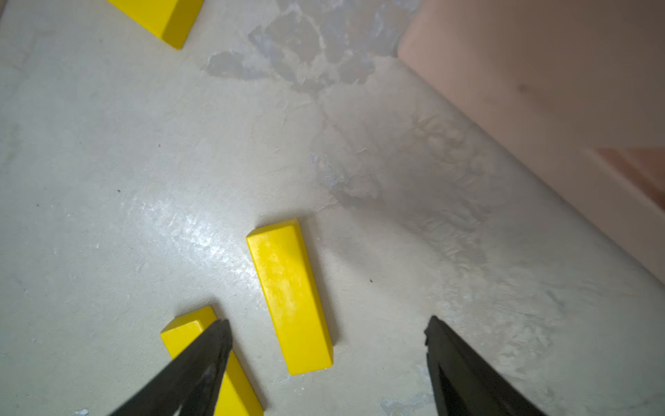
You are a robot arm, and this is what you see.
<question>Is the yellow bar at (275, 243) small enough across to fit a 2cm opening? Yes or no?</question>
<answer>No.</answer>
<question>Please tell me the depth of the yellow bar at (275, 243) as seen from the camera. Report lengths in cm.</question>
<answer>13.5cm.</answer>
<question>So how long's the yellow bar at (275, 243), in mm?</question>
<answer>93mm.</answer>
